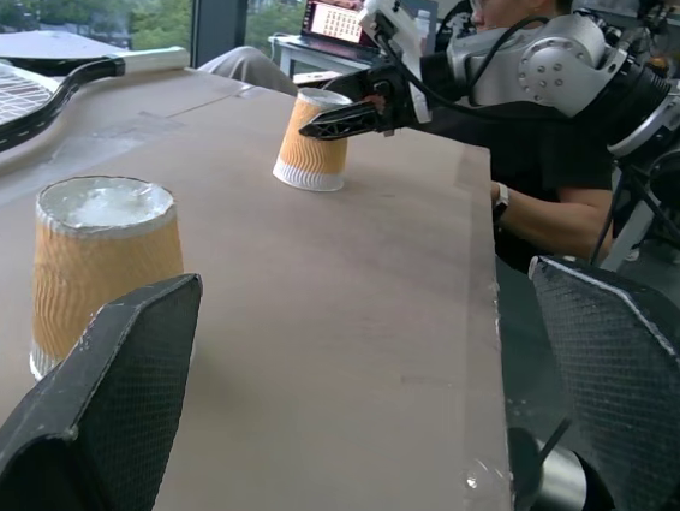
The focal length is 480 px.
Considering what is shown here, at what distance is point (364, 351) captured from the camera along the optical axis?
0.899ft

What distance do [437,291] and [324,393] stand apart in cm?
14.1

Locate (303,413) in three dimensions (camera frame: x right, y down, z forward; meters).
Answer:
(-0.018, 0.075, 0.225)

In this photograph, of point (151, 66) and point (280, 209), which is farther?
point (151, 66)

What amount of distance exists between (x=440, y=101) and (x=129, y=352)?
363mm

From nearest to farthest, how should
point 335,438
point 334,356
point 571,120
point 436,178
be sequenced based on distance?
point 335,438 → point 334,356 → point 571,120 → point 436,178

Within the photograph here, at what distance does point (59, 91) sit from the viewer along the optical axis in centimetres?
46.4

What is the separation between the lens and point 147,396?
0.234 feet

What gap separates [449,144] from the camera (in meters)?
0.74

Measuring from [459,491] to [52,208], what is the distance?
0.680 feet

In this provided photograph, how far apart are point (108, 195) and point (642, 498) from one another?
0.670 ft

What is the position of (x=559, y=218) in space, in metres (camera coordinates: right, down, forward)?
(0.384, -0.065, 0.844)

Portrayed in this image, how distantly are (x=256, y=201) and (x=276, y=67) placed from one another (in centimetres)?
79.9

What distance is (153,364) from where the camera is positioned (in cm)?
7.5

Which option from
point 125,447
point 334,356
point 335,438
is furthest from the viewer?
point 334,356

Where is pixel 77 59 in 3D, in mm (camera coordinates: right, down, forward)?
(-309, -231, 546)

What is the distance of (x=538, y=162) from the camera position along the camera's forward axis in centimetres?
88.5

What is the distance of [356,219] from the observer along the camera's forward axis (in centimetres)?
42.1

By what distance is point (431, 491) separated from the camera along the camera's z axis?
20.4 centimetres

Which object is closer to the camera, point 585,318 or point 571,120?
point 585,318

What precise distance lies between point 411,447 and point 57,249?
0.18 m

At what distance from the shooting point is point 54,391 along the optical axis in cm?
5.9

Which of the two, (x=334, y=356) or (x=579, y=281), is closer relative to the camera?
(x=579, y=281)
